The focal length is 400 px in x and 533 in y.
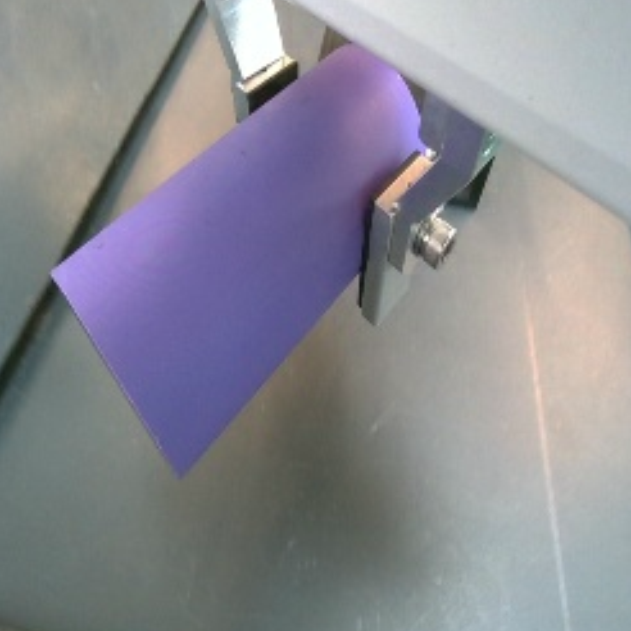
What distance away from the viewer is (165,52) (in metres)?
0.293

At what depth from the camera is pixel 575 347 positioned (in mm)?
204

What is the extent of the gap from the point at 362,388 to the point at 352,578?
0.062 m

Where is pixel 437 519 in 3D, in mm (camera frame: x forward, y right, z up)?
(165, 50, -63)

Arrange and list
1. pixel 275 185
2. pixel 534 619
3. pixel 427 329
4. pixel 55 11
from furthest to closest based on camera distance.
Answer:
pixel 55 11 > pixel 427 329 > pixel 534 619 > pixel 275 185

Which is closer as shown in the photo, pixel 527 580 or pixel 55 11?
pixel 527 580

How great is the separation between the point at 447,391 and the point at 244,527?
103 millimetres

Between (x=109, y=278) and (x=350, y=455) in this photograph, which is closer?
(x=109, y=278)

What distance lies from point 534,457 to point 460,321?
59 millimetres

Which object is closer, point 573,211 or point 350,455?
point 350,455

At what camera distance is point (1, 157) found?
0.646ft

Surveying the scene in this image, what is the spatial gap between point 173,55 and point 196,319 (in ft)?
0.864

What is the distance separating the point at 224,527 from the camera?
0.527 feet

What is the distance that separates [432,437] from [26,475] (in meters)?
0.177

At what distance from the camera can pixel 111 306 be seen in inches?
3.86

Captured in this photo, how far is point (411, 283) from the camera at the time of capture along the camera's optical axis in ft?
0.719

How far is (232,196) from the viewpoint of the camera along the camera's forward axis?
117 mm

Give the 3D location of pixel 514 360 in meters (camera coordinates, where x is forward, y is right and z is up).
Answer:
(0.200, 0.098, -0.017)

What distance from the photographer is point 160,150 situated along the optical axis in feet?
0.862

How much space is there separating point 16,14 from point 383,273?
238 millimetres

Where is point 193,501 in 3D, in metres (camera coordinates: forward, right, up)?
(0.165, -0.051, -0.058)

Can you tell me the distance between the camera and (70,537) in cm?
15.7

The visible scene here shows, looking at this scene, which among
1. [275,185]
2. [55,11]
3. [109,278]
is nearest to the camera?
[109,278]
